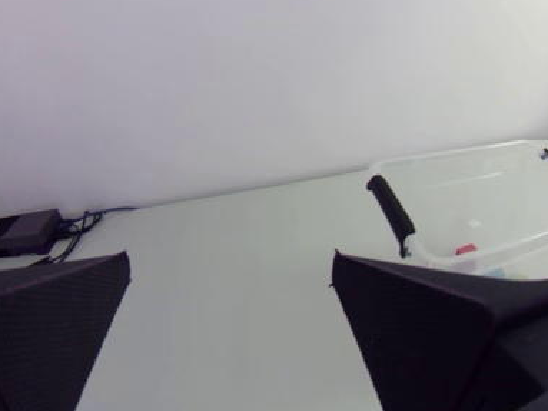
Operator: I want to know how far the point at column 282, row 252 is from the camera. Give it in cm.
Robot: 53.6
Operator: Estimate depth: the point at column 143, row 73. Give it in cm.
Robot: 57.5
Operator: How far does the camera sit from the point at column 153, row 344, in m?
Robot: 0.396
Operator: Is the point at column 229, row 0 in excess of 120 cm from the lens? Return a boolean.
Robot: false
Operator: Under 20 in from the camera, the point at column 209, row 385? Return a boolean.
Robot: true
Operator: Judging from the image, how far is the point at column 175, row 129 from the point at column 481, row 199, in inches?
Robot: 25.8
